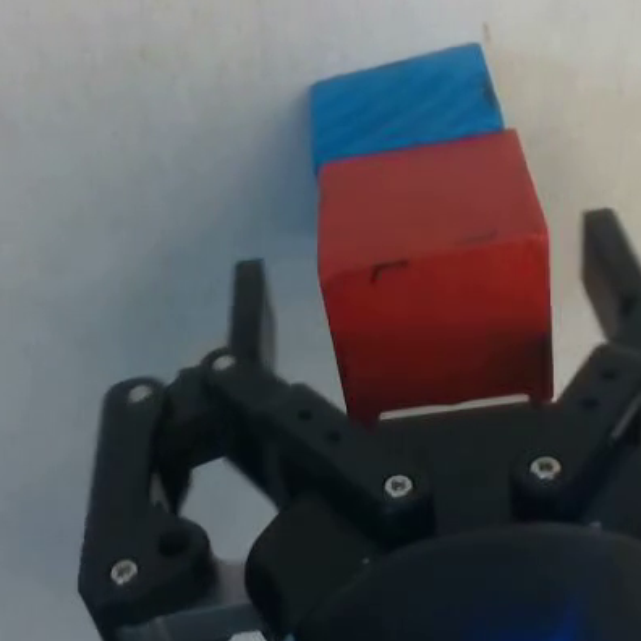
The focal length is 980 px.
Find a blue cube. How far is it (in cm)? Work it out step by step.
Position in the image: (428, 99)
Endpoints: (313, 126), (492, 85)
Size in pixels = √((492 − 313)² + (126 − 85)²) = 184 px
Real size ≈ 4.8 cm
Depth = focal length × real size / size in pixels = 980 × 4.8 / 184 = 25.6 cm
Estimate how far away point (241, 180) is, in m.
0.308
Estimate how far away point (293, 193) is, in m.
0.311
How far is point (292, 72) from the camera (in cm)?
28.5
